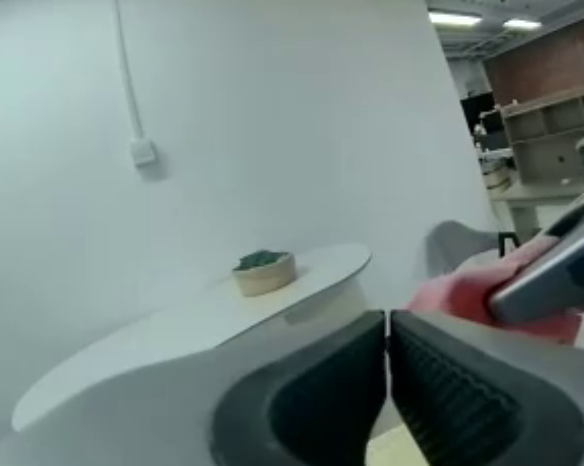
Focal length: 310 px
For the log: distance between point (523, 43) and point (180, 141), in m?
5.080 m

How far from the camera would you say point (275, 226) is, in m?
1.405 m

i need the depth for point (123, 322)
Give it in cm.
119.5 cm

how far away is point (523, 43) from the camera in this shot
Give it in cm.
320.5 cm

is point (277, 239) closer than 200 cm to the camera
yes

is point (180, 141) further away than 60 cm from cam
yes

